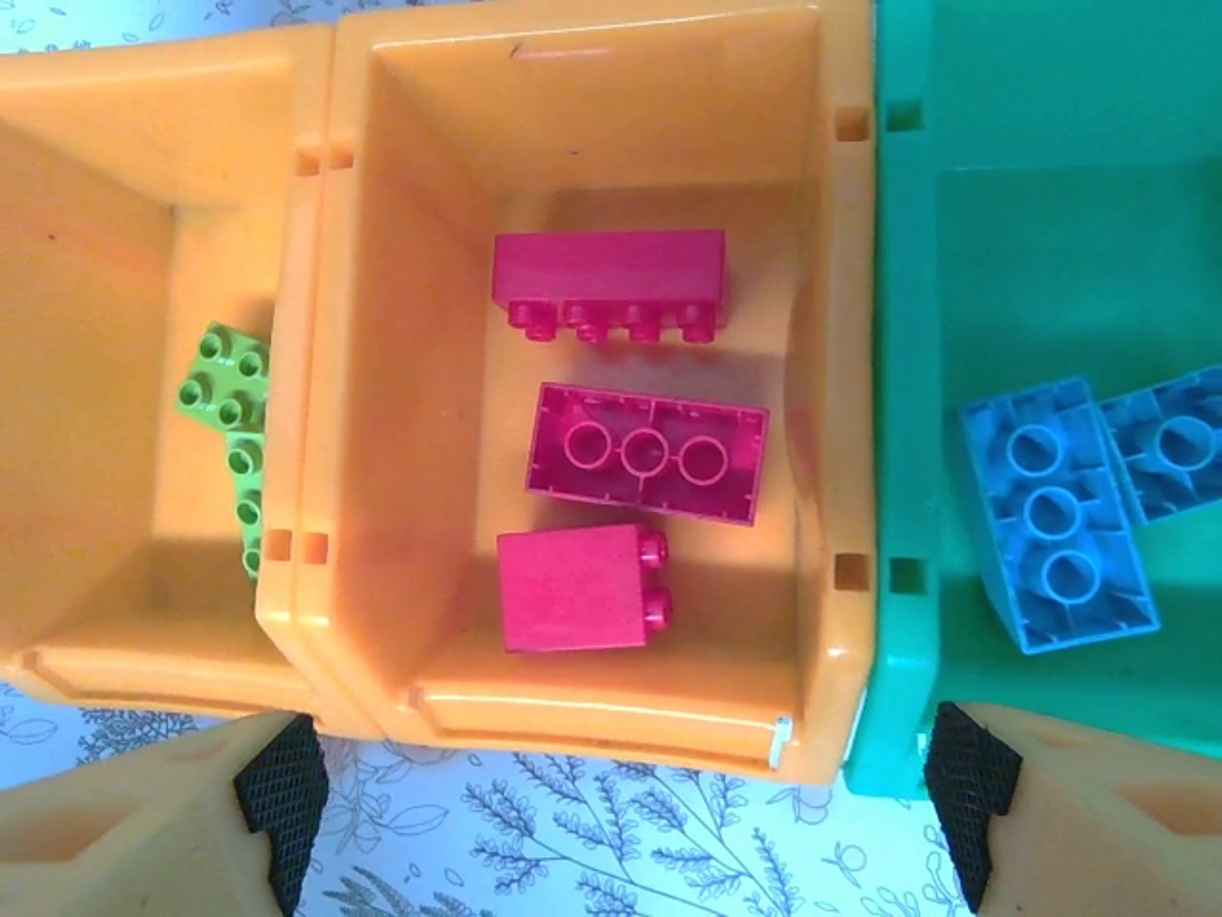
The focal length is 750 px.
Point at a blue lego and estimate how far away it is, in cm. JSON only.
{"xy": [1062, 574], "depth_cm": 18.2}
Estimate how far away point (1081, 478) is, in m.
0.18
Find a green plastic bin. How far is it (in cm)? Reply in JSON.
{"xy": [1051, 128], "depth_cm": 19.0}
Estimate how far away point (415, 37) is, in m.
0.17
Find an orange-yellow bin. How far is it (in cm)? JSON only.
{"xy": [520, 115], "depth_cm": 19.3}
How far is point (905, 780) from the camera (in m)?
0.17
